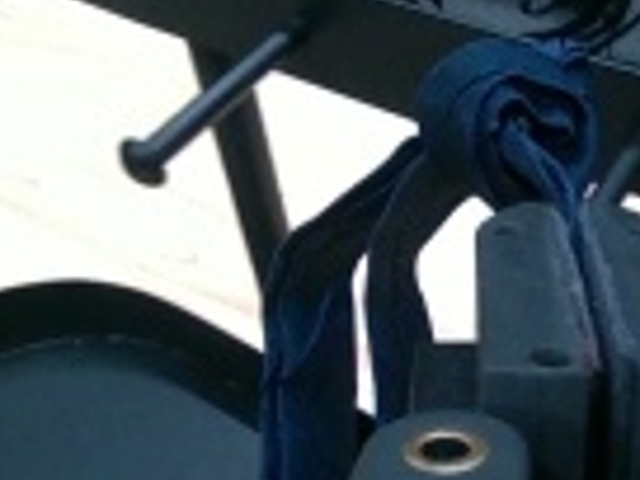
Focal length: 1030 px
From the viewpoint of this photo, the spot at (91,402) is 14.6 in away.
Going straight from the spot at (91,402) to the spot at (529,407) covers 12.3 in.
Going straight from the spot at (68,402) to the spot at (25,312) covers 1.5 in.
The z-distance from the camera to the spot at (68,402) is 14.7 in.
